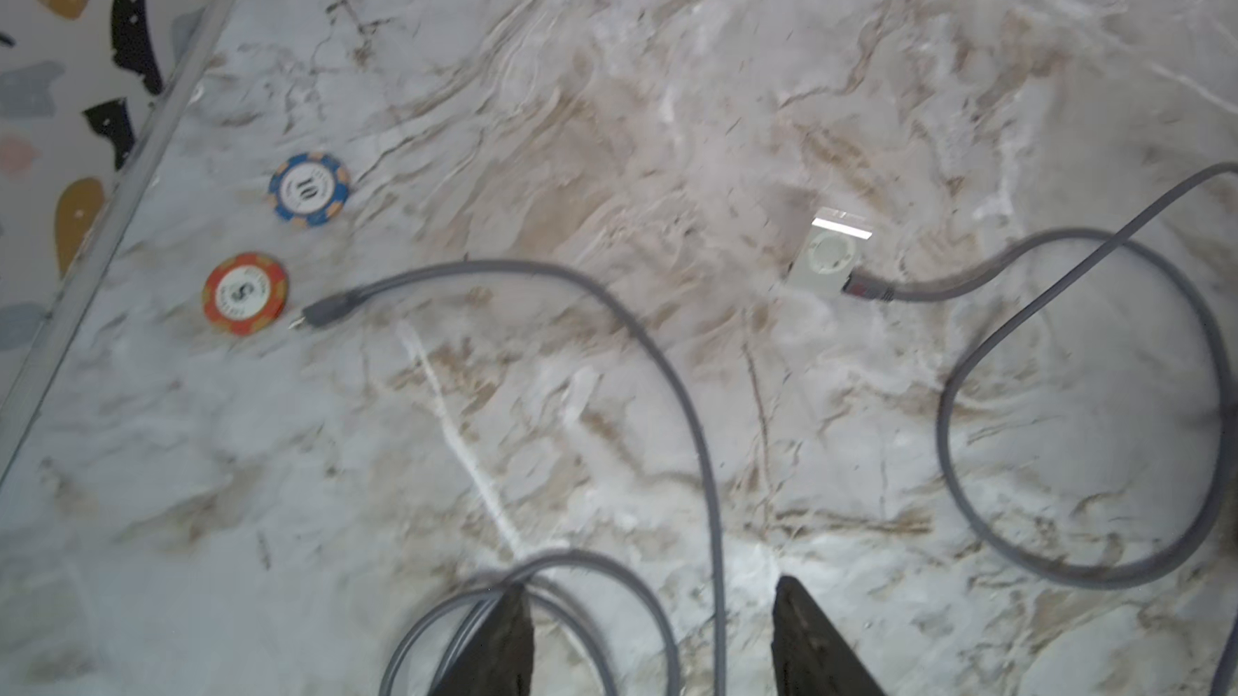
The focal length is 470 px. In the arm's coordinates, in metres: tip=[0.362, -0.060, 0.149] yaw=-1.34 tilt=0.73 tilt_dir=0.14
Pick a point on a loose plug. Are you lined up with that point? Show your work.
Loose plug: at (325, 313)
Where the gripper would land if lowered straight down: (630, 524)
Offset right in the image ≈ -0.151 m
Offset up in the image ≈ 0.095 m
Image right, in the arm's axes = (cos(yaw), sin(yaw)) = (cos(-1.34), sin(-1.34)) = (0.229, -0.973)
Image up, in the arm's axes = (-sin(yaw), cos(yaw)) = (0.973, 0.229)
Move = offset right × image right + offset up × image up = -0.151 × (0.229, -0.973) + 0.095 × (0.973, 0.229) = (0.058, 0.169) m
Target = tip + move = (0.362, -0.060) + (0.058, 0.169) = (0.420, 0.109) m
Distance to move = √(0.058² + 0.169²) = 0.179 m
Lined up (within 0.02 m)? 0.179 ≥ 0.02, so no
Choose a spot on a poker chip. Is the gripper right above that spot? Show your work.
Poker chip: at (245, 294)
Where the gripper would land if lowered straight down: (630, 524)
Offset right in the image ≈ -0.197 m
Offset up in the image ≈ 0.107 m
Image right, in the arm's axes = (cos(yaw), sin(yaw)) = (cos(-1.34), sin(-1.34)) = (0.229, -0.973)
Image up, in the arm's axes = (-sin(yaw), cos(yaw)) = (0.973, 0.229)
Move = offset right × image right + offset up × image up = -0.197 × (0.229, -0.973) + 0.107 × (0.973, 0.229) = (0.059, 0.216) m
Target = tip + move = (0.362, -0.060) + (0.059, 0.216) = (0.421, 0.156) m
Distance to move = √(0.059² + 0.216²) = 0.224 m
Lined up (within 0.02 m)? 0.224 ≥ 0.02, so no
